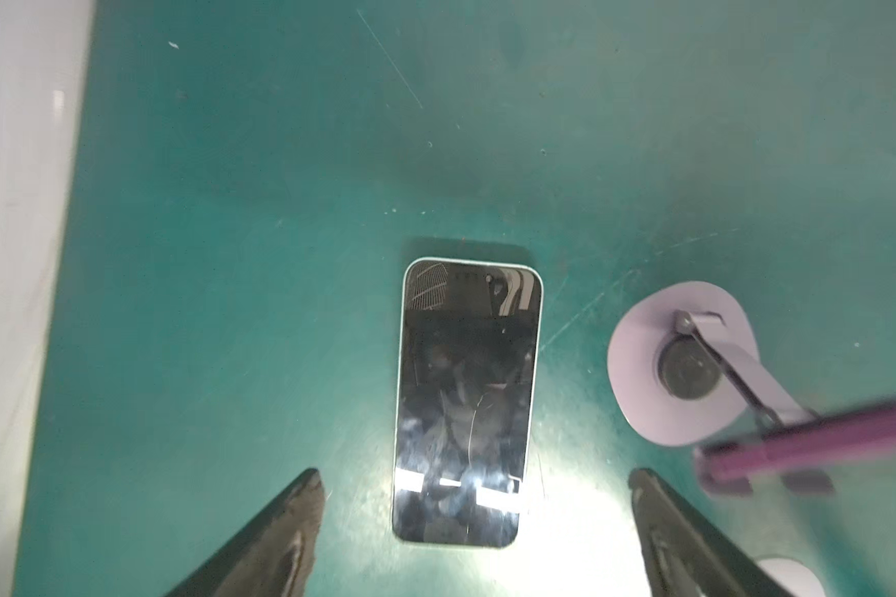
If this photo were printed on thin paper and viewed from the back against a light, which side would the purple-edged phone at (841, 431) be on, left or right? Left
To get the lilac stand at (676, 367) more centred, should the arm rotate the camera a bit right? Yes
